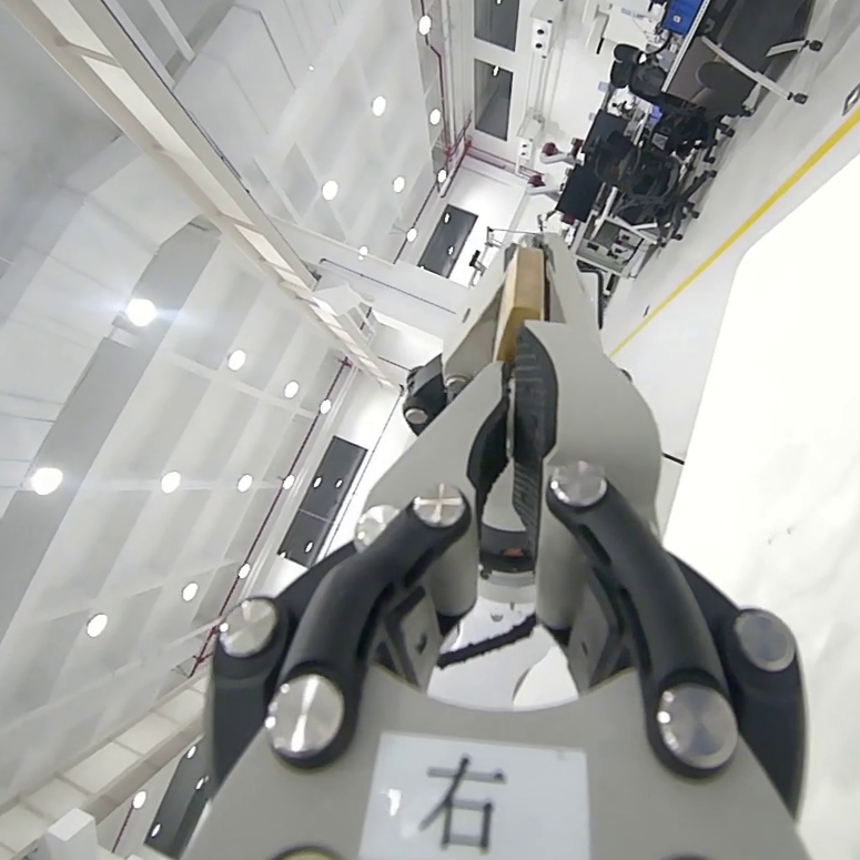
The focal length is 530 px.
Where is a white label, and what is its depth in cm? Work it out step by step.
Position in the image: (452, 806)
Endpoints: (369, 797), (588, 820)
Size in pixels = √((588 − 369)² + (820 − 797)²) = 220 px
Actual size ≈ 2.2 cm
Distance from the camera = focal length × actual size / size in pixels = 530 × 2.2 / 220 = 5.3 cm
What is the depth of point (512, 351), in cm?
14.5
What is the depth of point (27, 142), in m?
2.726
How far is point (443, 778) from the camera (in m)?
0.053
